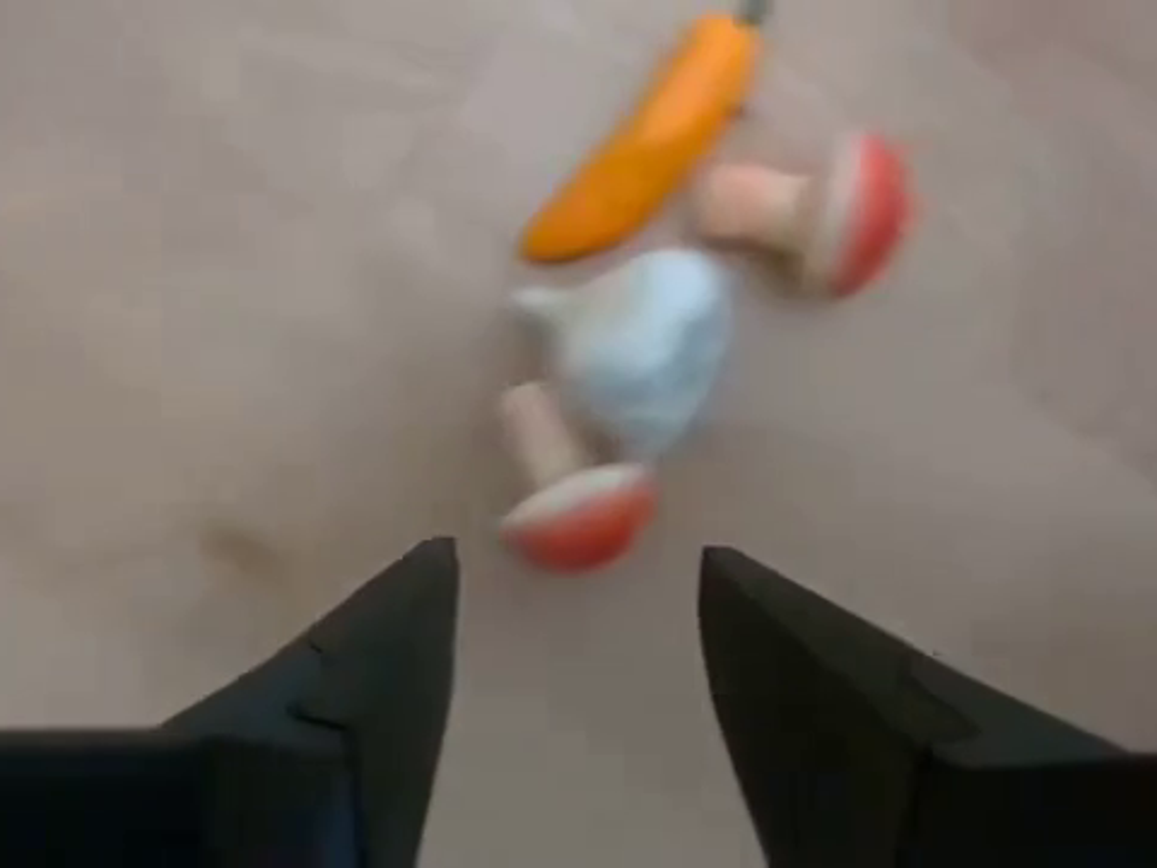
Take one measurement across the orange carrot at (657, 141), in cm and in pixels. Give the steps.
Real span ≈ 1.5 cm
Edges: (627, 117), (692, 170)
Apparent span = √((692 - 627)² + (170 - 117)²) = 84 px
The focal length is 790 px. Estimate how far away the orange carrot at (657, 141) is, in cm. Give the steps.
Distance = focal length · real span / apparent span = 790 · 1.5 / 84 = 14.1 cm
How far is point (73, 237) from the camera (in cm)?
15.0
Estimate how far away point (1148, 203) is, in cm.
14.9
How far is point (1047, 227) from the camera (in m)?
0.15
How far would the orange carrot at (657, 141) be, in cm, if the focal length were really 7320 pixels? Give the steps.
Distance = focal length · real span / apparent span = 7320 · 1.5 / 84 = 130.7 cm
